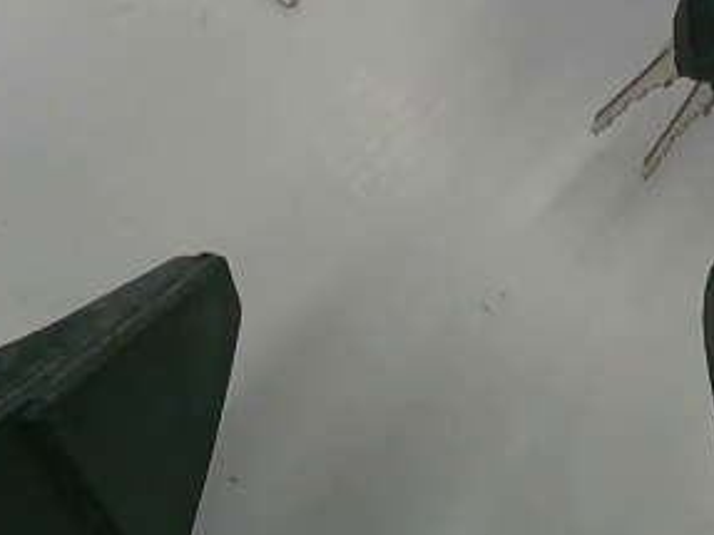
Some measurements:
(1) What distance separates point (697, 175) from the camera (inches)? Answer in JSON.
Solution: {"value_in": 11.8}
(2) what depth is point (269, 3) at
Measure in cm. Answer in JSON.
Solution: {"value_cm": 28.4}
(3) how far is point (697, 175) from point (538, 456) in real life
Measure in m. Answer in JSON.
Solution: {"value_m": 0.107}
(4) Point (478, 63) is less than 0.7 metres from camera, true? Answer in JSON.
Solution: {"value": true}
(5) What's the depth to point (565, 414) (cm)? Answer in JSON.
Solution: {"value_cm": 26.8}
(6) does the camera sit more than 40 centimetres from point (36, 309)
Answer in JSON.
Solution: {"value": false}
